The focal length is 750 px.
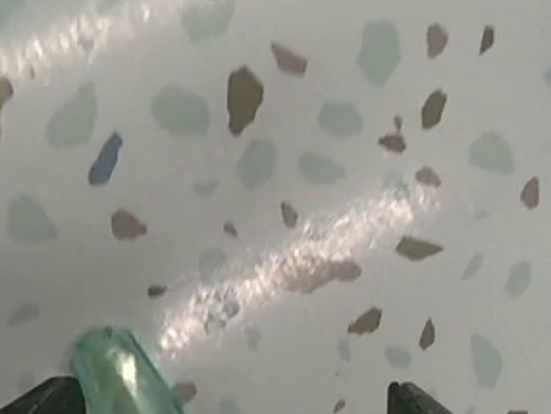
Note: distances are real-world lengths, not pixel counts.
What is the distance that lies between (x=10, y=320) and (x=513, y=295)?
0.17 metres

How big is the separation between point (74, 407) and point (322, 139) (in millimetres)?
134

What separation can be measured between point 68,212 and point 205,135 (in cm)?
4.7

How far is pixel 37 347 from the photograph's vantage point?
0.22 metres

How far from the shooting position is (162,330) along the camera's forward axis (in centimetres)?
22.9

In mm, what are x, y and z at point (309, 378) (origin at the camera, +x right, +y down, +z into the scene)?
(11, 57, 247)

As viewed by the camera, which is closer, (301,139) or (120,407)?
(120,407)

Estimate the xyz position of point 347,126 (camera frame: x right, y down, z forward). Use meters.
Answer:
(0.024, -0.026, 0.248)

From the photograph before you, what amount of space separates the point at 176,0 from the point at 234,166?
52mm

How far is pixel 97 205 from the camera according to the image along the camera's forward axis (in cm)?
22.1

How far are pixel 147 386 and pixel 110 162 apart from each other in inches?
2.61

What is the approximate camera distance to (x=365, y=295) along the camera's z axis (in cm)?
25.3

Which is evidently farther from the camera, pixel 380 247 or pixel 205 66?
pixel 380 247

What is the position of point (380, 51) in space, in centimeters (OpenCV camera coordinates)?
(3.4, -5.1, 25.1)

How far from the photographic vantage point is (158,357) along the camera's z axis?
229mm

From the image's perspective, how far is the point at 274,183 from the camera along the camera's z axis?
24.0cm

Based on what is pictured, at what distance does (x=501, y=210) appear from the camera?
272mm

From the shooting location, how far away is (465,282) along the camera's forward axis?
26.8 centimetres

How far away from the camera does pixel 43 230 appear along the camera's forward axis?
216 millimetres

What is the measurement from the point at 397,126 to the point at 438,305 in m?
0.07

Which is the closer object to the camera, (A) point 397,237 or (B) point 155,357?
(B) point 155,357
